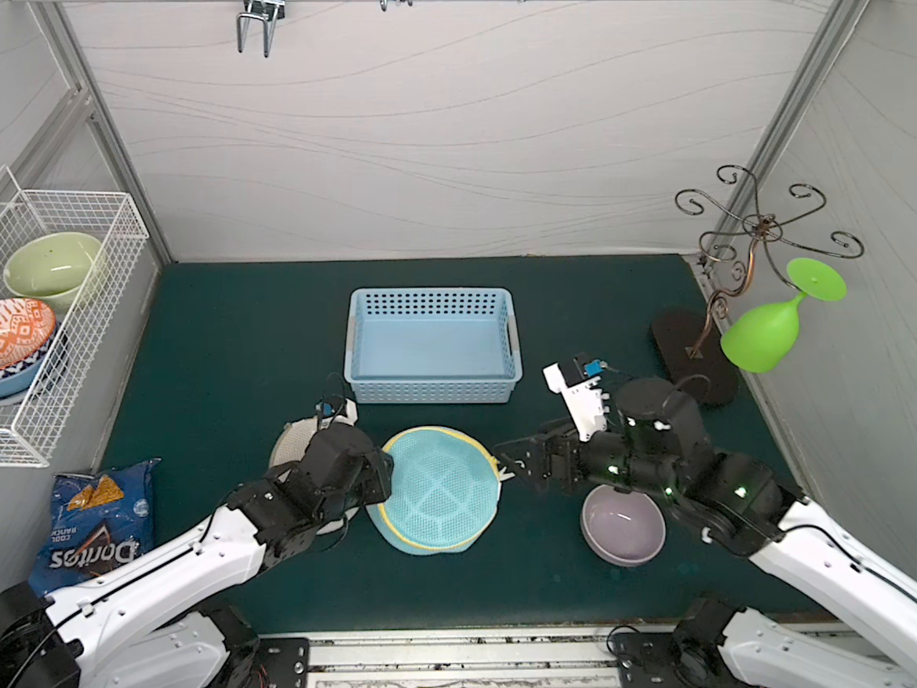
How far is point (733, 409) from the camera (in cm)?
101.3
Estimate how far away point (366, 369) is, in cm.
106.2
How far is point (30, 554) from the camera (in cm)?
81.9
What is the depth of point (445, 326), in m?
1.108
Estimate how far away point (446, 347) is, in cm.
109.8
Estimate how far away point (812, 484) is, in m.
0.971
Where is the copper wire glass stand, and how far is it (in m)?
(720, 251), 1.234 m
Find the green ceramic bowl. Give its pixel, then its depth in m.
(52, 267), 0.749 m
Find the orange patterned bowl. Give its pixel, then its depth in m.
(29, 324), 0.661 m
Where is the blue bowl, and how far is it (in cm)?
(14, 387), 58.5 cm
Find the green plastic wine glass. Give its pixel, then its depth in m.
(760, 337), 0.816 m
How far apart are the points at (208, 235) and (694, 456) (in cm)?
101.8
